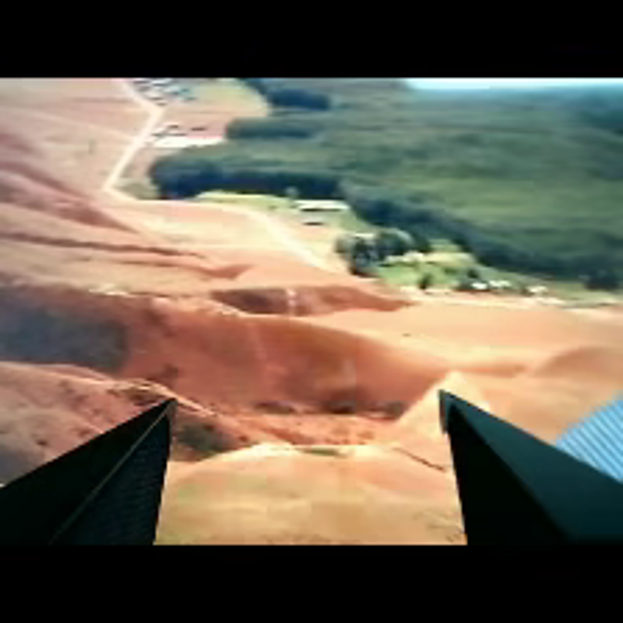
### Tell me how far into the scene the point at x=413, y=235 sits, measured from the camera. Answer in metres. Format: JSON
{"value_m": 0.33}

### What's the camera's distance to the point at x=507, y=262? Answer in metres. Format: JSON
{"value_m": 0.32}

### How far does the camera sit from the point at x=134, y=123? Answer in metres. Format: JSON
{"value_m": 0.37}

### From this vantage point, how far off is the point at x=482, y=254? Answer in metres. Format: JSON
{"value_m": 0.32}

